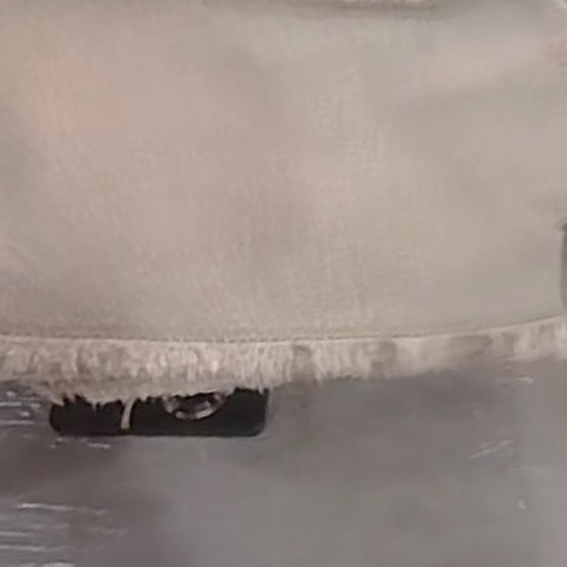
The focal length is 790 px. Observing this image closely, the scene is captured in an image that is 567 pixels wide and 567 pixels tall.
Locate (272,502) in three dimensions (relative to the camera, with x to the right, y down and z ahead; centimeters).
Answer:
(-0.5, 14.3, 55.5)

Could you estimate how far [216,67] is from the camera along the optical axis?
551 mm

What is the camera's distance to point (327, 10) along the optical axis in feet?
1.903

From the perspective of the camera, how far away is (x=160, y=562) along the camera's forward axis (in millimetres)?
546

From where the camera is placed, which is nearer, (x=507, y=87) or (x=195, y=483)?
(x=507, y=87)

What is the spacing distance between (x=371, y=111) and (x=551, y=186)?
132mm

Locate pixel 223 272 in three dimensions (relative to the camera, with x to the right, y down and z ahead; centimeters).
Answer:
(-3.6, -0.9, 49.3)

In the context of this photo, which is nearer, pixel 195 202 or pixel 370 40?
pixel 195 202

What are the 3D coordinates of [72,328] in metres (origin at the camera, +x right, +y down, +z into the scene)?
(-0.125, 0.024, 0.490)

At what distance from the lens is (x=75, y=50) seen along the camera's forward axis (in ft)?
1.804

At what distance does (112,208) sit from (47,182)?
4.7 cm

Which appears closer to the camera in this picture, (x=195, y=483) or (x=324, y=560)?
(x=324, y=560)

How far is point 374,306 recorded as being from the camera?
1.555 feet

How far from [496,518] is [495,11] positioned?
0.352 m

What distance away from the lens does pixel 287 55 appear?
0.556 m

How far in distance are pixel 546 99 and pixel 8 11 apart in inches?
15.13

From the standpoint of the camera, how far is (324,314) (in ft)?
1.570

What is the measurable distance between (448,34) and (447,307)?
209 millimetres

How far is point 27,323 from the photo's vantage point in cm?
48.9

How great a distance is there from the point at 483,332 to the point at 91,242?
0.245 meters
